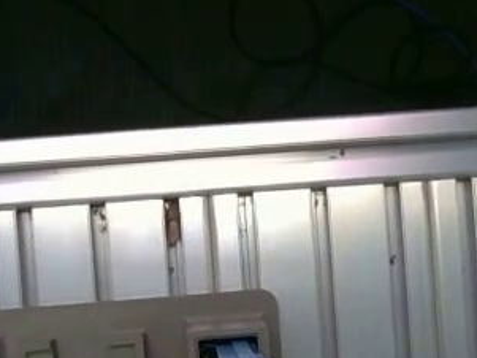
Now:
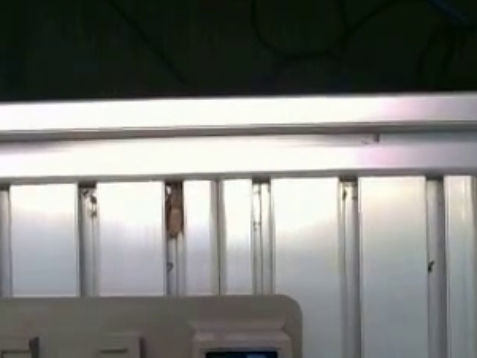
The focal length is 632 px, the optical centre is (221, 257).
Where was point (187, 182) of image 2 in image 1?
[183, 199]
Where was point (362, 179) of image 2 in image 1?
[330, 189]
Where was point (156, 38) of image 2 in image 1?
[140, 52]
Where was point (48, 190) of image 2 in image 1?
[65, 211]
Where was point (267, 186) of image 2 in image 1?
[250, 198]
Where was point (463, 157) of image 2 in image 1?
[415, 166]
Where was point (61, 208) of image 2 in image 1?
[76, 225]
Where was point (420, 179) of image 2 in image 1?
[379, 186]
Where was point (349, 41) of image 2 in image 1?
[324, 46]
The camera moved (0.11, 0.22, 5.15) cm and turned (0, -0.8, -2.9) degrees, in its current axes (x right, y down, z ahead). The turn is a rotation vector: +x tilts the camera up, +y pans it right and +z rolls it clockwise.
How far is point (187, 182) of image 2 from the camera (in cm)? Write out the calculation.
Same point in image 1: (183, 199)
Lens distortion: small
With the camera's turn undone = (183, 199) rotated by (0, 0.8, 2.9) degrees = (195, 197)
Shift in y = 197 - 182 = 15 px
Pixels from centre = 197 - 257 = -60 px
Depth = (focal length * move down - pixels from centre * move ahead) / shift = (632 * 0.22 - (-60) * 5.15) / 15 = (139.04 - (-309)) / 15 = 448.04 / 15 = 29.9 cm
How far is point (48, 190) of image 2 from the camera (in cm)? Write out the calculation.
Same point in image 1: (65, 211)
Lens distortion: small
With the camera's turn undone = (65, 211) rotated by (0, 0.8, 2.9) degrees = (77, 204)
Shift in x = 77 - 48 = 29 px
Pixels from centre = 77 - 221 = -144 px
Depth = (focal length * move right - pixels from centre * move ahead) / shift = (632 * 0.11 - (-144) * 5.15) / 29 = (69.52 - (-741.6)) / 29 = 811.12 / 29 = 28.0 cm
